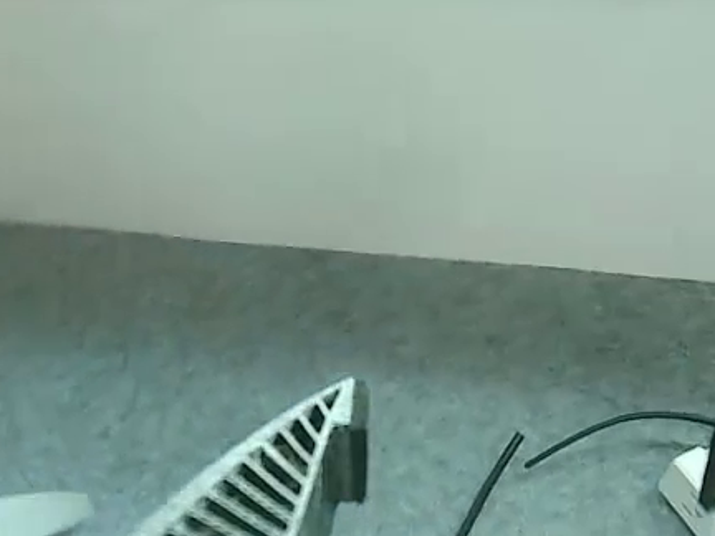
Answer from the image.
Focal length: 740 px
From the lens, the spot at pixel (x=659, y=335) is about 18.1 inches away.
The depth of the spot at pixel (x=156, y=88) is 20.3 inches.
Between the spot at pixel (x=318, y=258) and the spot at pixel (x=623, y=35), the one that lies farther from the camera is the spot at pixel (x=318, y=258).
